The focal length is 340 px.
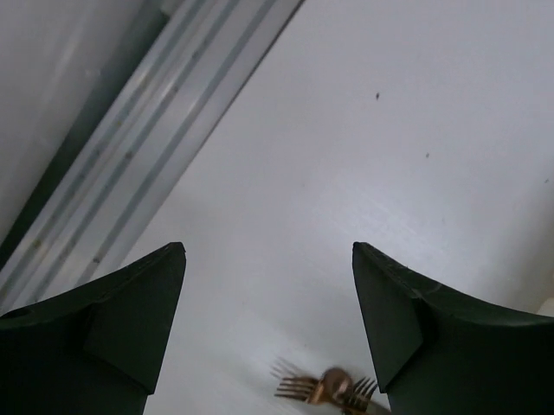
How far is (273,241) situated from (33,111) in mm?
248

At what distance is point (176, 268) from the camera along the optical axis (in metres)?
0.138

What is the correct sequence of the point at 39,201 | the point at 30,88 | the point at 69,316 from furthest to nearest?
the point at 39,201, the point at 30,88, the point at 69,316

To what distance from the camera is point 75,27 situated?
0.289 metres

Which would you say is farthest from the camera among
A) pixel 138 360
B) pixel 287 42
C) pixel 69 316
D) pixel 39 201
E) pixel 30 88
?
pixel 39 201

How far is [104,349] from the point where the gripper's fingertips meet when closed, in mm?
79

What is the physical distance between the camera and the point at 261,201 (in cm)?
33.8

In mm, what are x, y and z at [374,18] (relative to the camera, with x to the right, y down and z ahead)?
(96, -197, 341)

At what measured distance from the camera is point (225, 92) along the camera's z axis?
0.339 meters

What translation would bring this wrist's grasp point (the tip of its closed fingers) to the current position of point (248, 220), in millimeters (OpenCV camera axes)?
(-25, -8, 188)

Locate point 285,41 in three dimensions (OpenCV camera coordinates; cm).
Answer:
(0.6, -17.0, 33.3)

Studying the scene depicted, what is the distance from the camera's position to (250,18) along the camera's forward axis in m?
0.340

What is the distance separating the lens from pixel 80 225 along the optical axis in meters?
0.344

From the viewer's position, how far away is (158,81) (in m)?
0.343

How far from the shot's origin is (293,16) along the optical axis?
13.31 inches

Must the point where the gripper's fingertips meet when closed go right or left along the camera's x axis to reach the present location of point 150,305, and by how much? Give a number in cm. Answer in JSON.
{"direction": "left", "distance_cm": 3.6}

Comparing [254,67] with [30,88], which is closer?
[30,88]

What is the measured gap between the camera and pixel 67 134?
36.3 centimetres

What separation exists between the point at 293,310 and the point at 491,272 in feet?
0.716

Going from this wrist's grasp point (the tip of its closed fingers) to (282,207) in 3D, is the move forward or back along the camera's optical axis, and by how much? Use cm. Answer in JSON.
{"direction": "forward", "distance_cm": 19.1}

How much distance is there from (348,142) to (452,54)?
144mm

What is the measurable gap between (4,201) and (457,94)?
0.473 metres

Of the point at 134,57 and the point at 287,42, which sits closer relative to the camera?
the point at 287,42

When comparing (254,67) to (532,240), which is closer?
(254,67)

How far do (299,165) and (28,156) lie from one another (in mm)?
266

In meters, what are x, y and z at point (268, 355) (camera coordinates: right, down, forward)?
(-0.011, 0.147, 0.345)

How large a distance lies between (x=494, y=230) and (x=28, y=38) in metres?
0.459
